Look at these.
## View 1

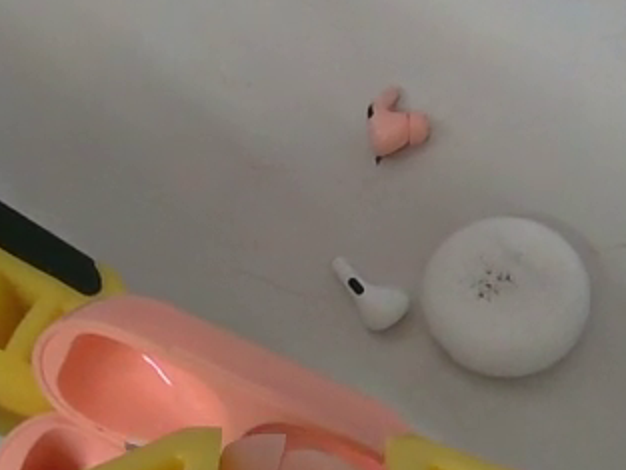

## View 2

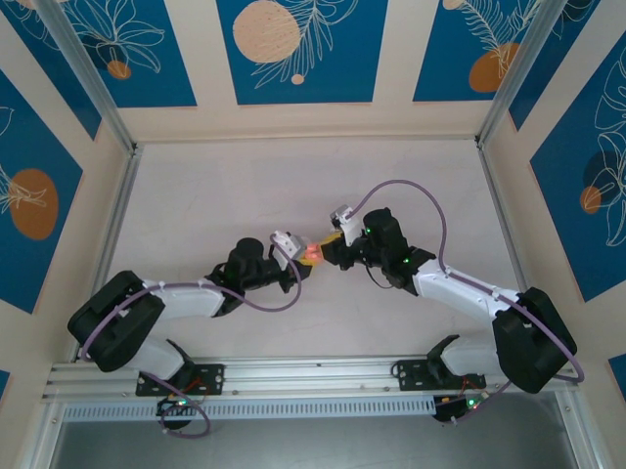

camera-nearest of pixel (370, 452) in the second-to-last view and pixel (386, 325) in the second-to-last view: pixel (370, 452) in the second-to-last view
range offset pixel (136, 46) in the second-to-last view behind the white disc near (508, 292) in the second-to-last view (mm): 128
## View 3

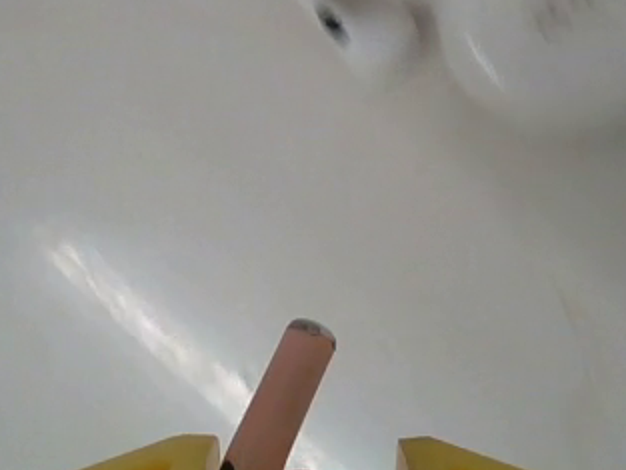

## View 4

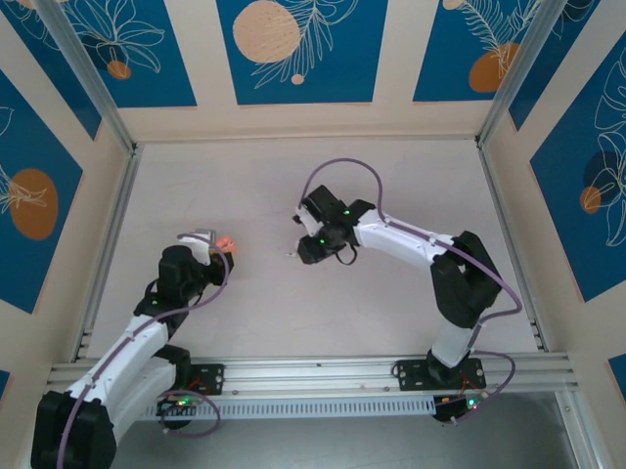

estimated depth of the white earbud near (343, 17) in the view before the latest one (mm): 157
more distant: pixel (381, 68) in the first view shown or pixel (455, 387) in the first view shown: pixel (381, 68) in the first view shown
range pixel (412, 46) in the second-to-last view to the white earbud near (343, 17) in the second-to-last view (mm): 16
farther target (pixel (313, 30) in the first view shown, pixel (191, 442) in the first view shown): pixel (313, 30) in the first view shown
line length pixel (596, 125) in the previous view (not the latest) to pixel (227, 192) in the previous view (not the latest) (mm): 82
